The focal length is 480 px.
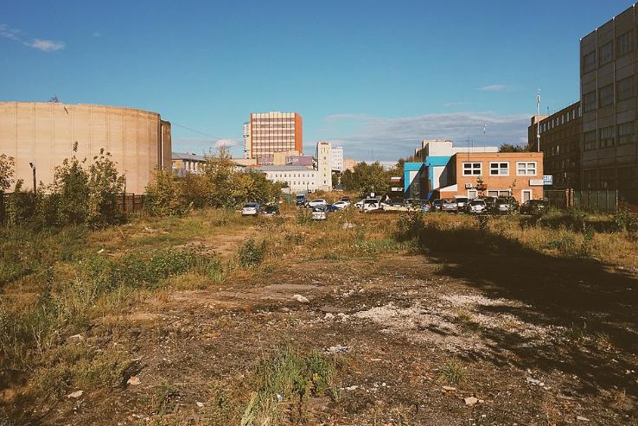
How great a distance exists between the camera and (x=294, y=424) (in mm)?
4572

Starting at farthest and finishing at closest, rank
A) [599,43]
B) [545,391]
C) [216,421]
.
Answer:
1. [599,43]
2. [545,391]
3. [216,421]

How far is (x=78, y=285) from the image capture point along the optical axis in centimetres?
974

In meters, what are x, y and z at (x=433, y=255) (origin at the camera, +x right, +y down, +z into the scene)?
(3.98, 1.47, 16.66)

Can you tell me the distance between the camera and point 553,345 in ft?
22.3

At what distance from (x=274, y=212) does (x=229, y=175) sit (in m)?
5.75

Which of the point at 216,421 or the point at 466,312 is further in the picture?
the point at 466,312

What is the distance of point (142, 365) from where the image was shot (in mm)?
6174

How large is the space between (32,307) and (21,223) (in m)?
14.3

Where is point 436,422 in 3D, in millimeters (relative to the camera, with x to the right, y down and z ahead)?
(1125, 2018, 4607)

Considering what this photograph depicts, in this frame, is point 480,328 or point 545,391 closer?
point 545,391

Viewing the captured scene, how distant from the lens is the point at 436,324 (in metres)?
7.94

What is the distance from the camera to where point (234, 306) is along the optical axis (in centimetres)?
935

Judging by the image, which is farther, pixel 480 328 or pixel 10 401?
pixel 480 328

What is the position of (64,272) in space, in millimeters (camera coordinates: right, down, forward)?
(-6842, 1604, 12884)

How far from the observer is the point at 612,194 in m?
35.9

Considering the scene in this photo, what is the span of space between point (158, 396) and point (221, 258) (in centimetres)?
1049

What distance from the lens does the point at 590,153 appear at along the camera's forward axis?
5524cm

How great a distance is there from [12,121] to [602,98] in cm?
6471

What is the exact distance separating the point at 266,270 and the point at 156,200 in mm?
23975

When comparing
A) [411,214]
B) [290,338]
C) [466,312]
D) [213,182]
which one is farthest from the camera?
[213,182]

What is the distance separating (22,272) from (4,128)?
4946 cm

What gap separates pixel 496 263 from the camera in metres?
14.7
